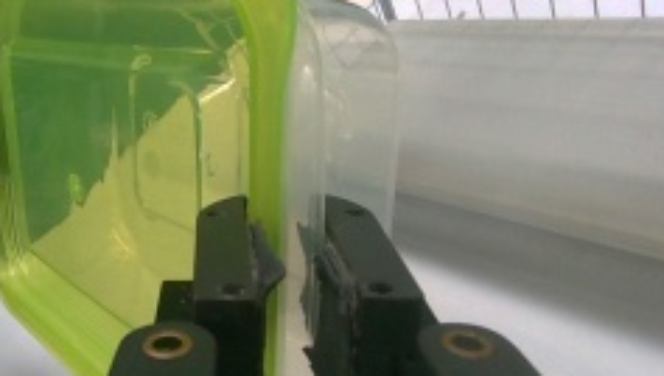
Looking at the point at (298, 119) and the point at (404, 122), what sits nearer the lens is the point at (298, 119).
Of the point at (281, 110) and the point at (152, 40), the camera is closer to the point at (281, 110).
Looking at the point at (572, 352) and the point at (105, 29), what sits nearer the lens is the point at (105, 29).
Along the camera's viewing axis, the point at (654, 91) is 34cm out.
